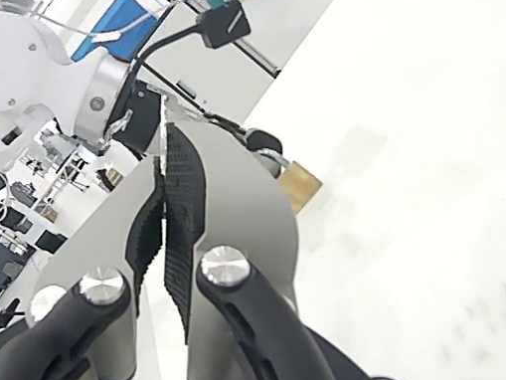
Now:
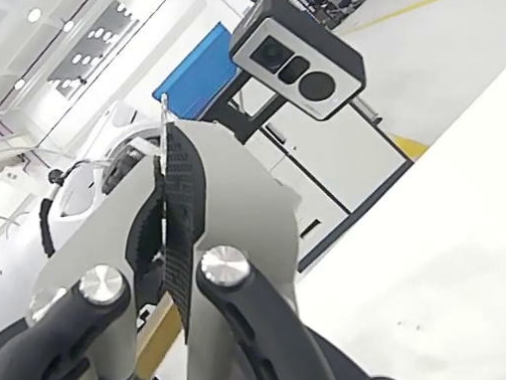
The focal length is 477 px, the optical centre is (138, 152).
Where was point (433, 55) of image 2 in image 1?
[319, 9]
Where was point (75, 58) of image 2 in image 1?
out of view
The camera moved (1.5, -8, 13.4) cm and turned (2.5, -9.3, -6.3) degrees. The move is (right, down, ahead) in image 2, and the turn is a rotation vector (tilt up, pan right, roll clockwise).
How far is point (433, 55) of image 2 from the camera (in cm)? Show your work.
Same point in image 1: (319, 9)
Lens distortion: small
With the camera's turn undone = (319, 9) rotated by (-2.5, 9.3, 6.3) degrees = (426, 47)
Disparity in y = 47 - 55 = -8 px, too small to triangulate
Depth ~ 308.1 cm
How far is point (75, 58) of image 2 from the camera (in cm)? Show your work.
Same point in image 1: out of view, so can't triangulate
Depth ~ 654.9 cm
